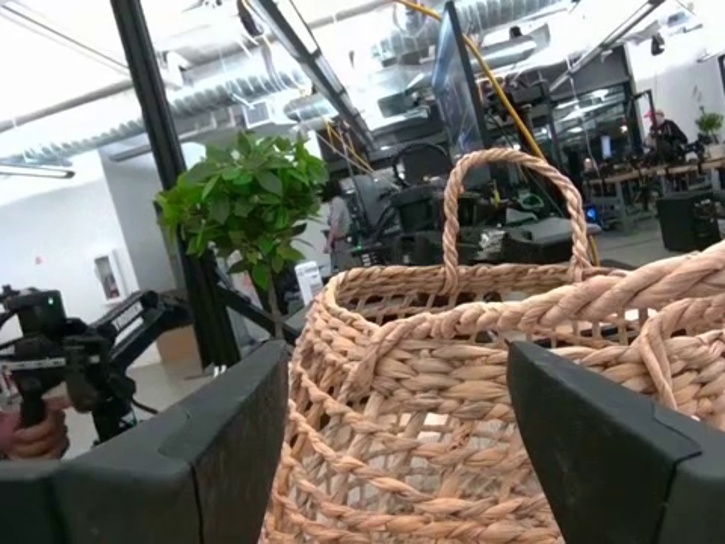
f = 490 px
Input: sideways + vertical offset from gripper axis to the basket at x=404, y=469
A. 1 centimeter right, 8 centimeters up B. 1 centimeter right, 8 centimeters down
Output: B.
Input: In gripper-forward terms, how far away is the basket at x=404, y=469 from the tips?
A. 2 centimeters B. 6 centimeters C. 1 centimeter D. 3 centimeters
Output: B.
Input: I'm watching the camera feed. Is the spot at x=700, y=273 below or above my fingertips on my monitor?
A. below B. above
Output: B.
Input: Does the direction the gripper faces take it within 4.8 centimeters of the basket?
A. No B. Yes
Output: A.
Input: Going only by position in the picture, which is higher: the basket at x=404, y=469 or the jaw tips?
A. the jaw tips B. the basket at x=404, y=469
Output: A.
